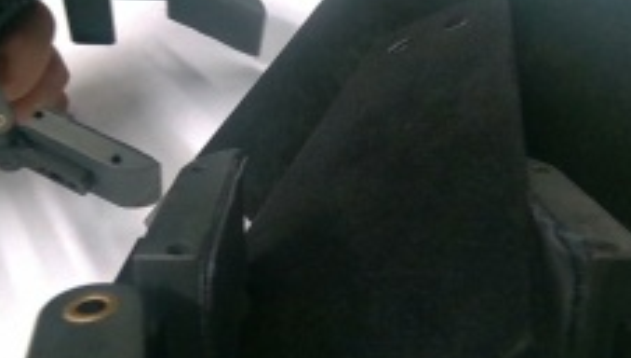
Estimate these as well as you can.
For this image, determine the depth of the surface at x=540, y=222.
About 8.0 centimeters.
Which has the lower depth value, the surface at x=46, y=146 or the surface at x=409, y=348?
The surface at x=409, y=348.
Would the surface at x=450, y=1 be farther from the viewpoint than the surface at x=534, y=253? (Y/N)
Y.
distance from the surface at x=409, y=348 to the surface at x=397, y=191?
About 3.1 centimeters.
What's the depth to the surface at x=397, y=191?
About 10.3 centimeters.
